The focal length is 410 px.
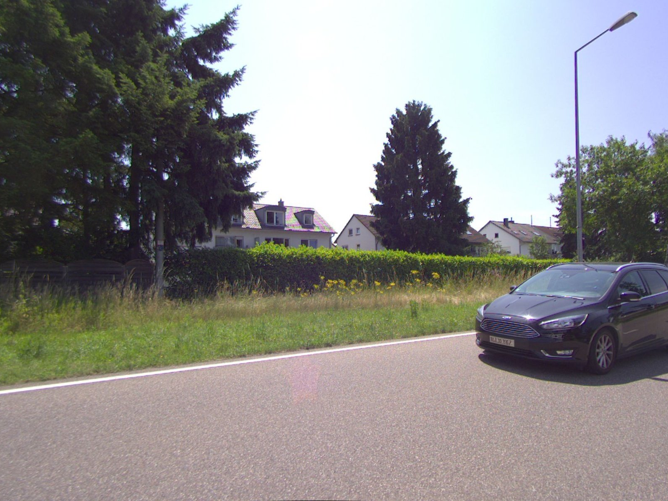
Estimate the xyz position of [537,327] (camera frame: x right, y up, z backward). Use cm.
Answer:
(314, -115, -649)

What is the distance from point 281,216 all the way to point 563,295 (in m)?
44.7

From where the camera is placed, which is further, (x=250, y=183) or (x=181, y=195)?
(x=250, y=183)

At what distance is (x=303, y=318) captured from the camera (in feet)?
31.8

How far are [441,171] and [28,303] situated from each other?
30943mm

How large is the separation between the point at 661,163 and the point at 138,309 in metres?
32.7

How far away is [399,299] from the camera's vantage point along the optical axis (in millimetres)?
13417

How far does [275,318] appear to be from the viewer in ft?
31.0

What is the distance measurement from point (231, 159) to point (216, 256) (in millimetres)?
4054

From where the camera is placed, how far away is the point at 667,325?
6.89 meters

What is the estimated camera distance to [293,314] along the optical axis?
10005 millimetres

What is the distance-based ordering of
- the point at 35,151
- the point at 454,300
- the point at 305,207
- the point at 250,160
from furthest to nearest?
the point at 305,207 → the point at 250,160 → the point at 454,300 → the point at 35,151

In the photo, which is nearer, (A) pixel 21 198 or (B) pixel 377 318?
(B) pixel 377 318

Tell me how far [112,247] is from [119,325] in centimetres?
797

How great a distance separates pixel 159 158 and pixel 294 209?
122ft

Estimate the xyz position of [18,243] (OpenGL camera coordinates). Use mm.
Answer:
(-10750, 241, -13618)

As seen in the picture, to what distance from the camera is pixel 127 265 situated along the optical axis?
606 inches

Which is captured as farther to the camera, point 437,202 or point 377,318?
point 437,202

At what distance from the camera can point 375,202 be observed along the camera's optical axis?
1365 inches

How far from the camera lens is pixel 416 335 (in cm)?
793

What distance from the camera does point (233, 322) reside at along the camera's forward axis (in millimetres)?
9036

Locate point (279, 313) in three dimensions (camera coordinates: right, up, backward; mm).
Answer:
(-1315, -1443, -9724)

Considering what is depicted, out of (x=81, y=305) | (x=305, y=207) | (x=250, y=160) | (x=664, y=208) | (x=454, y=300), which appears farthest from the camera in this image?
(x=305, y=207)
